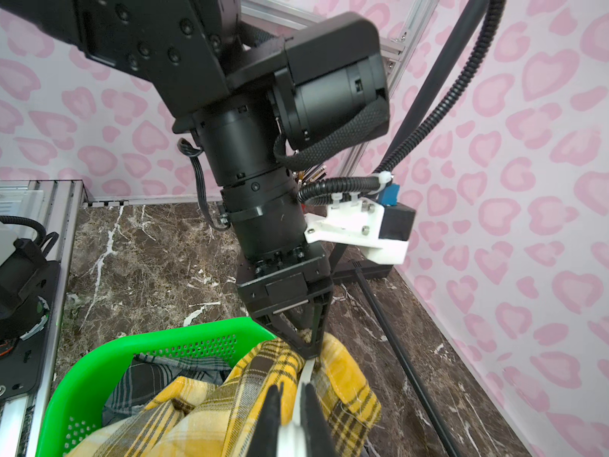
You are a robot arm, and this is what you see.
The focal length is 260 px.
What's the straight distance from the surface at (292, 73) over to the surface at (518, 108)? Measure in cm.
55.1

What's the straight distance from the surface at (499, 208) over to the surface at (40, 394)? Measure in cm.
79.9

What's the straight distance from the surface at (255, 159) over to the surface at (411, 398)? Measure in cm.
50.8

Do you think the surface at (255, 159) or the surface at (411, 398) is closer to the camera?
surface at (255, 159)

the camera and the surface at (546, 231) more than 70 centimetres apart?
No

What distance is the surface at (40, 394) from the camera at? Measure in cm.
30.7

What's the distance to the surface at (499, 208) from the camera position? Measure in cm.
53.5

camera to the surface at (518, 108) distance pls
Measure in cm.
49.9

